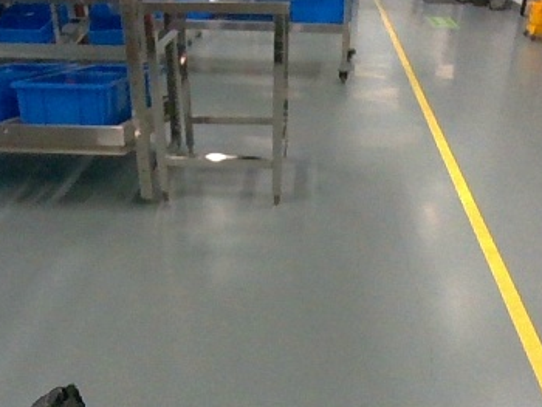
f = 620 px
Q: What's the camera's distance to the spot at pixel (x=164, y=174) (centimetres)? A rough figure will do. Say it as you would aloud.
A: two hundred fifty-six centimetres
Q: If I'm looking through this camera, how far away is the spot at pixel (x=517, y=302) (centimetres)? A rough figure will do. Say it as you would aloud.
A: one hundred ninety-two centimetres
Q: how far between the spot at pixel (x=494, y=282) and the spot at pixel (x=164, y=174)
Use centimetres. A rough figure will do. Say it as you would aloud.
A: one hundred thirty-three centimetres
Q: checking depth order, the spot at pixel (x=143, y=155) or the spot at pixel (x=494, y=282) nearer the camera?
A: the spot at pixel (x=494, y=282)
